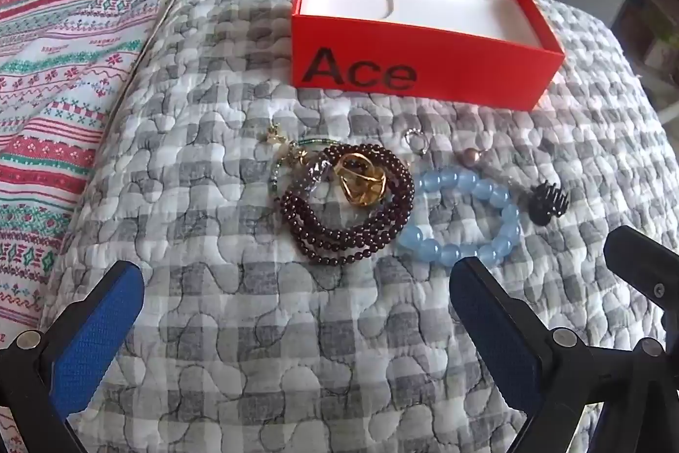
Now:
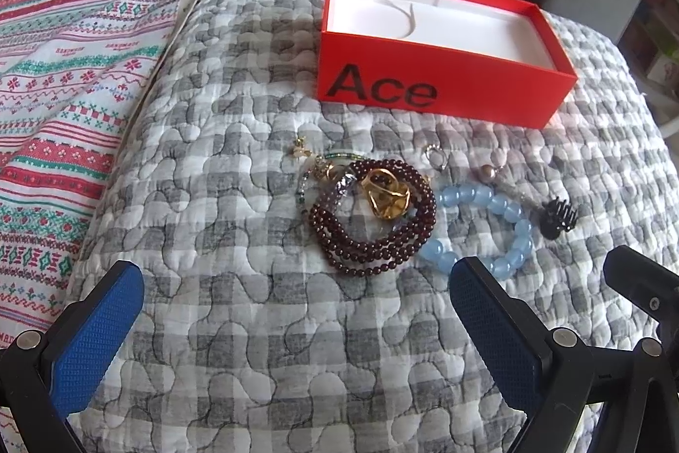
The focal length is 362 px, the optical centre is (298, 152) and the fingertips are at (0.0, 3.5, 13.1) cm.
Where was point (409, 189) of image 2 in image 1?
[385, 174]
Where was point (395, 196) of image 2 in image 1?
[371, 181]
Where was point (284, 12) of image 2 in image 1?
[263, 1]
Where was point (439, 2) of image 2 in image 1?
out of view
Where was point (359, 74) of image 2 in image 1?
[334, 58]
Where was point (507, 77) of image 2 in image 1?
[490, 57]
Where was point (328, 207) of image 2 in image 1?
[301, 194]
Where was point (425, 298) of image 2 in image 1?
[404, 288]
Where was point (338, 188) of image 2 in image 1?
[311, 174]
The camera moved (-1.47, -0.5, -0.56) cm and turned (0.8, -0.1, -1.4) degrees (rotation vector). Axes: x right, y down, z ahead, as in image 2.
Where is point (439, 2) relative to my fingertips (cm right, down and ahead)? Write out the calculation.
In image 1: out of view, so can't triangulate
Depth ≈ 25.3 cm
Right of the camera ≈ 11.1 cm
Down from the camera ≈ -11.8 cm
From the fingertips = (right, down, depth) − fingertips = (11.1, -11.8, 25.3) − (0.0, 3.5, 13.1) = (11.1, -15.3, 12.2) cm
Is that point where the fingertips would close? no
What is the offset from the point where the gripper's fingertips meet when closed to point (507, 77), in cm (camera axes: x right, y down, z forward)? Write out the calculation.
In image 1: (490, 57)
Lens distortion: too large to triangulate
Depth ≈ 20.1 cm
Right of the camera ≈ 13.4 cm
Down from the camera ≈ -4.8 cm
From the fingertips = (right, down, depth) − fingertips = (13.4, -4.8, 20.1) − (0.0, 3.5, 13.1) = (13.4, -8.3, 7.0) cm
Is that point where the fingertips would close? no
